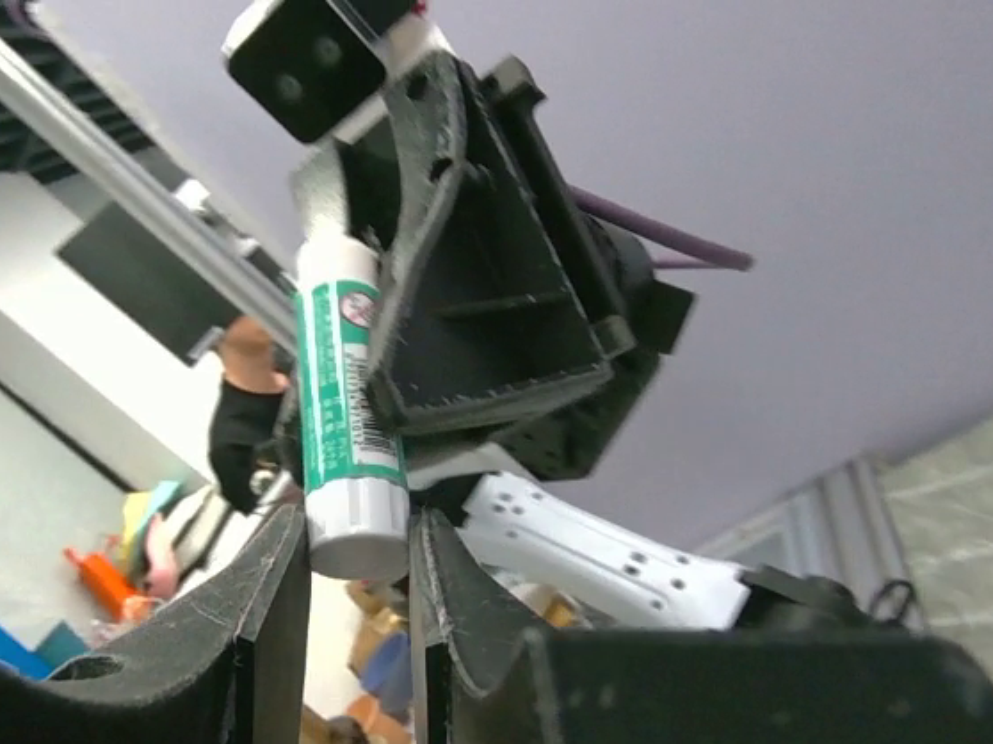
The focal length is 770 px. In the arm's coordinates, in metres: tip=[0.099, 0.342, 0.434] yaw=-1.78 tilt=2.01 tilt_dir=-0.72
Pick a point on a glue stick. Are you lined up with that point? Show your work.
Glue stick: at (353, 452)
Spot straight below the gripper: (366, 520)
Gap right in the picture: about 0.009 m
Gap up in the picture: about -0.002 m
Picture right, in the arm's axes = (cos(yaw), sin(yaw)) = (cos(-1.78), sin(-1.78)) = (-0.208, -0.978)
Picture up, in the arm's axes = (-sin(yaw), cos(yaw)) = (0.978, -0.208)
Move = gap right * picture right + gap up * picture up = 0.009 * (-0.208, -0.978) + (-0.002) * (0.978, -0.208) = (-0.004, -0.008) m
Goal = tip + move = (0.099, 0.342) + (-0.004, -0.008) = (0.095, 0.334) m
Length of the move = sqrt((-0.004)^2 + (-0.008)^2) = 0.009 m
Lined up (within 0.02 m)? 0.009 < 0.02, so yes
